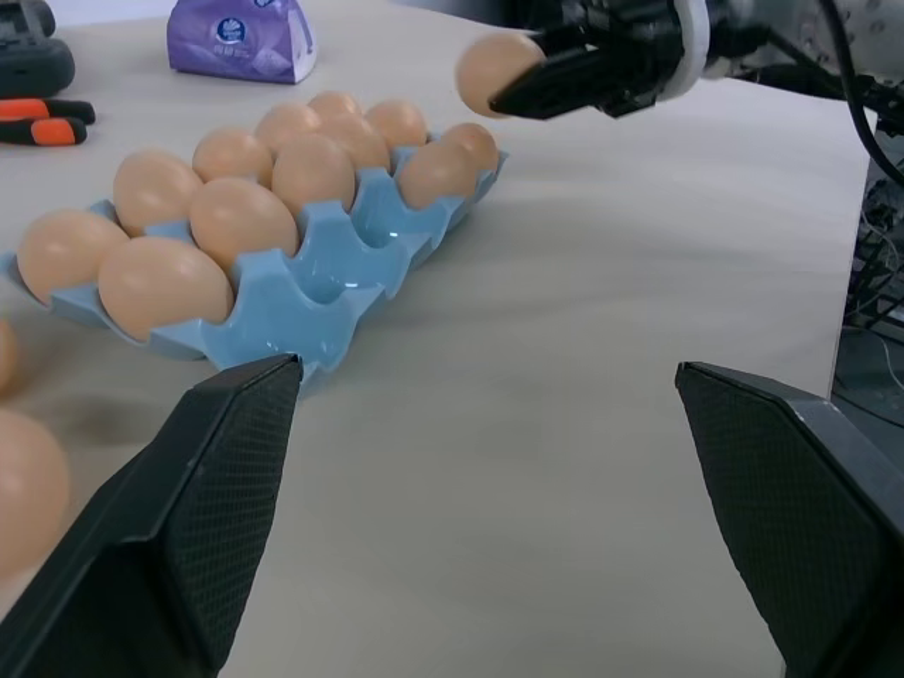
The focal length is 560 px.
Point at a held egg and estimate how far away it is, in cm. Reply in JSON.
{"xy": [495, 72], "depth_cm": 27.0}
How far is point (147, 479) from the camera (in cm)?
6.1
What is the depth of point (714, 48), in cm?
27.1
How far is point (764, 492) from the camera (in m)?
0.074
